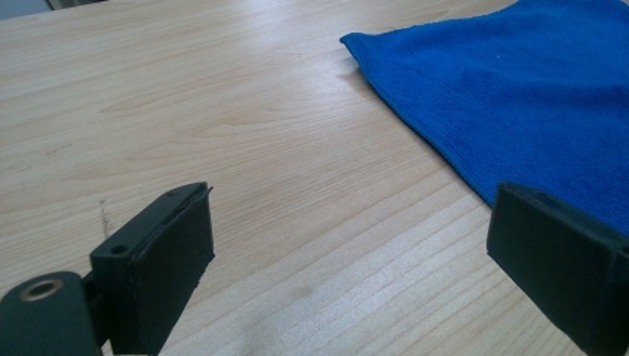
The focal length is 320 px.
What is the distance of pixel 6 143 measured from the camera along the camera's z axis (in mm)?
200

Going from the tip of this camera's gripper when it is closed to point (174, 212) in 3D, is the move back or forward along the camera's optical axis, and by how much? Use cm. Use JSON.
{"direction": "back", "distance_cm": 3.7}

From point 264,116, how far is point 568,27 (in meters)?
0.310

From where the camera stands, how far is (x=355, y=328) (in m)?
0.137

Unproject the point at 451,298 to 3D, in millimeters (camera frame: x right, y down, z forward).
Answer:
(62, 55, 146)

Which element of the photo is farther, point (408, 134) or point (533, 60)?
point (533, 60)

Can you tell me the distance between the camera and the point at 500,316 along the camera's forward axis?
0.141 meters

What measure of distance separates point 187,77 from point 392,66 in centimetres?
16.0

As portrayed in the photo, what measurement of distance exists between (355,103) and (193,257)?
6.96 inches

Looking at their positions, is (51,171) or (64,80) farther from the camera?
(64,80)

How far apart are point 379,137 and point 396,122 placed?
2.0 cm

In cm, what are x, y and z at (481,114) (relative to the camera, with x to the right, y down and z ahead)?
(11.4, -4.3, 21.9)

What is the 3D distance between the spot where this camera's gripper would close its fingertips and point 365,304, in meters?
0.059

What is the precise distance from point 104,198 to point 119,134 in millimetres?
51

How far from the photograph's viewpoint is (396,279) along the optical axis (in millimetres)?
151

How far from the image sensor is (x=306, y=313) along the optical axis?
14.0 cm

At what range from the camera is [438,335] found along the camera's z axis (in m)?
0.136

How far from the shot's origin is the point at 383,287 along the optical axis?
0.149 meters

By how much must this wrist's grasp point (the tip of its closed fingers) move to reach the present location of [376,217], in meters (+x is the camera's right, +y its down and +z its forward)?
(0.023, 0.013, 0.059)

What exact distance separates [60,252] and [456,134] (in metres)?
0.231

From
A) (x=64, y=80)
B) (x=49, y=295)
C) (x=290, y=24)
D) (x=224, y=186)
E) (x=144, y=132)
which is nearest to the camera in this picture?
(x=49, y=295)

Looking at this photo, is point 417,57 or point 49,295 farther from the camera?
point 417,57

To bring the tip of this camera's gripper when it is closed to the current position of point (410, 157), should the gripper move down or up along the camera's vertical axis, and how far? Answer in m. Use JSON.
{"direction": "up", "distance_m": 0.020}

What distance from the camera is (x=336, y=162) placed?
196 millimetres

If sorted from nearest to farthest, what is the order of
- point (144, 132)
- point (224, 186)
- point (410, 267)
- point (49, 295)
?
1. point (49, 295)
2. point (410, 267)
3. point (224, 186)
4. point (144, 132)

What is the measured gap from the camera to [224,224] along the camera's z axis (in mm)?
167

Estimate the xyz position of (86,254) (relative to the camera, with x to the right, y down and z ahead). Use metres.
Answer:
(-0.111, 0.037, 0.155)
